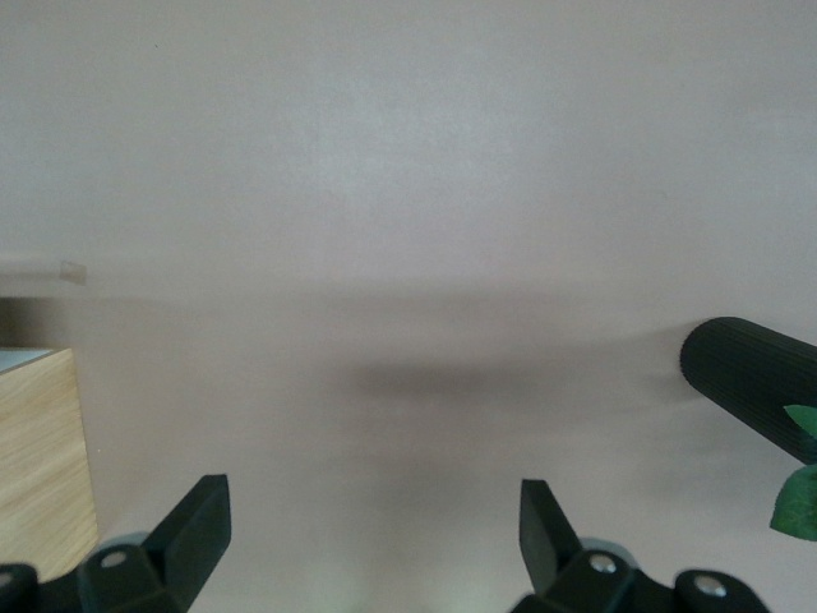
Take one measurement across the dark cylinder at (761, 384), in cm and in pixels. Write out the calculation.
Physical size ≈ 8.6 cm
Edge pixels: (739, 418), (792, 339)
Size in pixels = sqrt((792 - 739)^2 + (418 - 339)^2) = 95 px
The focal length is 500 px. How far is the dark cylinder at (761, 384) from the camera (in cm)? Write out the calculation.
Depth = focal length * physical size / size in pixels = 500 * 8.6 / 95 = 45.3 cm
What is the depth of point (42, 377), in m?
0.526
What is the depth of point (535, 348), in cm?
55.8
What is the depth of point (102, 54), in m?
0.503
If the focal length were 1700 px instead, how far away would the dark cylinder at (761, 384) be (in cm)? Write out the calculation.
Depth = focal length * physical size / size in pixels = 1700 * 8.6 / 95 = 153.9 cm
